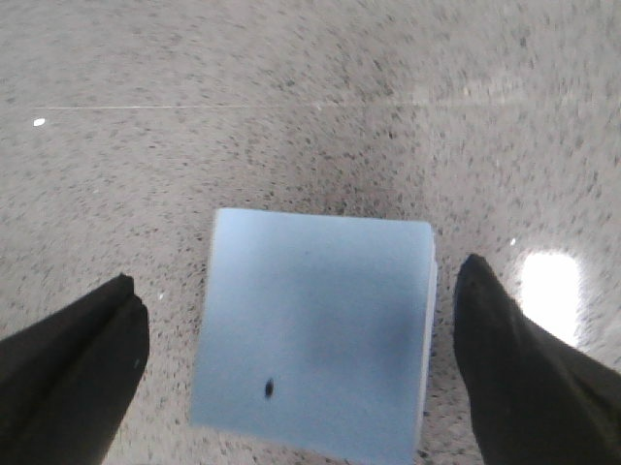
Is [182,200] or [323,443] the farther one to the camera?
[182,200]

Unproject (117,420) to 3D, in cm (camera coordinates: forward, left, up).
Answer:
(9.1, 3.7, -4.0)

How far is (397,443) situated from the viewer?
0.108 metres

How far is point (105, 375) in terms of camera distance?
3.33 inches

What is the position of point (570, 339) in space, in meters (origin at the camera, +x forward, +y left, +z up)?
(0.207, -0.112, -0.055)

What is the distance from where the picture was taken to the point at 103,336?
3.29 inches

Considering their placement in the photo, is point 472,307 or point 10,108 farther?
point 10,108

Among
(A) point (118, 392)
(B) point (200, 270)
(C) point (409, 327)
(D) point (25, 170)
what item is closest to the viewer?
(A) point (118, 392)

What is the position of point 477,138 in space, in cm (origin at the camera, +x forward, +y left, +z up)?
(23.1, -8.0, 3.5)

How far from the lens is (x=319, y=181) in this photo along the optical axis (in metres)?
0.249

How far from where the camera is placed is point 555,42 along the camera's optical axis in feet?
0.748

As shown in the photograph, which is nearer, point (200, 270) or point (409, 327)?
point (409, 327)

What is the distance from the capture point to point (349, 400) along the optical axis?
112mm

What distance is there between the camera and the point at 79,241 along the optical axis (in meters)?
0.283

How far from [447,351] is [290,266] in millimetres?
129

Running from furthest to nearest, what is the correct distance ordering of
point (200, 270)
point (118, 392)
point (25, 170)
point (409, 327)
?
1. point (25, 170)
2. point (200, 270)
3. point (409, 327)
4. point (118, 392)

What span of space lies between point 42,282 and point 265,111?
167 millimetres

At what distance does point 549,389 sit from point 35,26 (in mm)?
363

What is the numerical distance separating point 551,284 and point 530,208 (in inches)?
1.37

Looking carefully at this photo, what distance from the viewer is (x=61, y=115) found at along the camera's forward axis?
0.302 m

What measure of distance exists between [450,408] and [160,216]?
0.180 m

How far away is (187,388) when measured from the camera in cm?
24.9

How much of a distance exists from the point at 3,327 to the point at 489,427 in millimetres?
293
